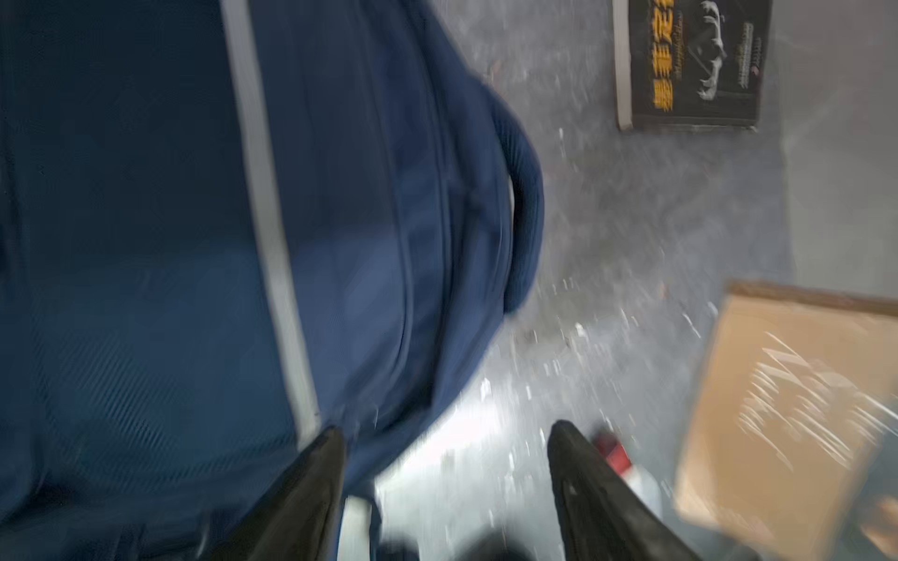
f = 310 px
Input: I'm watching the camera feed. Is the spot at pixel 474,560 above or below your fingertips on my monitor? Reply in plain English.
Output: The spot at pixel 474,560 appears below the fingertips in the image.
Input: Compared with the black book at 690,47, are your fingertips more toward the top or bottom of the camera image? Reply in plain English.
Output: The fingertips are nearer the bottom of the camera image than the black book at 690,47.
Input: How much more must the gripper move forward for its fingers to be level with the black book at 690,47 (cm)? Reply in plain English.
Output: Depth-wise, along the approach, the black book at 690,47 lies in front of the fingers by 32.7 cm.
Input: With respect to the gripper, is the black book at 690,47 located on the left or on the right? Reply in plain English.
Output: Aligning the TCP with the black book at 690,47 requires a shift to the right.
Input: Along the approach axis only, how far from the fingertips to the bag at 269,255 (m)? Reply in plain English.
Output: Moving straight along its axis, the tool tip reaches the level of the bag at 269,255 after 0.071 m.
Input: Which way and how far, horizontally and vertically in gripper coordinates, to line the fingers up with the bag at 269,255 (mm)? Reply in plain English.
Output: To line the gripper up with the bag at 269,255 in its own frame, it should move 81 mm left and 28 mm up.
